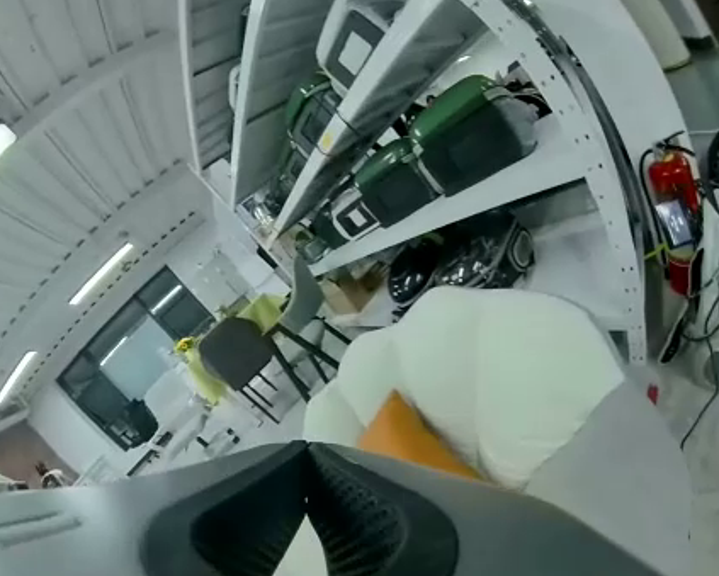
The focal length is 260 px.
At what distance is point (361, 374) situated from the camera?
66.1 cm

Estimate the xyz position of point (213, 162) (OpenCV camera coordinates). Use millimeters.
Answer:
(-1143, -1063, 1802)

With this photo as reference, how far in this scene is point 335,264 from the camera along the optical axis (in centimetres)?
146.1

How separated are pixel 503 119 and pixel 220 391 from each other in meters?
2.06

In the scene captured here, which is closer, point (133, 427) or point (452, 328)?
point (452, 328)

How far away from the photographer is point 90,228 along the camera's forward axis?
2.12 m

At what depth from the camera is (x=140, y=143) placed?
1.96 m

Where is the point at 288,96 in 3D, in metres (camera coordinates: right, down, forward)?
(-0.316, -0.968, 1.112)

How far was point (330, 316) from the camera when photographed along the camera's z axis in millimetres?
2081

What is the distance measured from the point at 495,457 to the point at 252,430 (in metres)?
1.97

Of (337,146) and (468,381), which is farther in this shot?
(337,146)

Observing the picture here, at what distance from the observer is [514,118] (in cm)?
54.2

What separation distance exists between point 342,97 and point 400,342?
0.78 m

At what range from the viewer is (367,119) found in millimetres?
929

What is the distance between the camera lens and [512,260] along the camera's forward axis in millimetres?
924

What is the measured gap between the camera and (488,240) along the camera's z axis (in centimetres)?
96.6

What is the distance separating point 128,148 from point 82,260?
67.87 inches

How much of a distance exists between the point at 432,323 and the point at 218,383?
170.3 centimetres

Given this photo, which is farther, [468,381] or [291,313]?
[291,313]

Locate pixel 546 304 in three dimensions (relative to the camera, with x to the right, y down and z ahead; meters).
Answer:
(0.269, 0.018, 0.339)

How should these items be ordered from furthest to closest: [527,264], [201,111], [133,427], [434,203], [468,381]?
[133,427] > [201,111] > [527,264] > [434,203] > [468,381]

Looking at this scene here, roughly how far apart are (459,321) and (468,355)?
0.210 feet

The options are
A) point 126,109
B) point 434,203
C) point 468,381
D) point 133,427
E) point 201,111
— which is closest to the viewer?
point 468,381
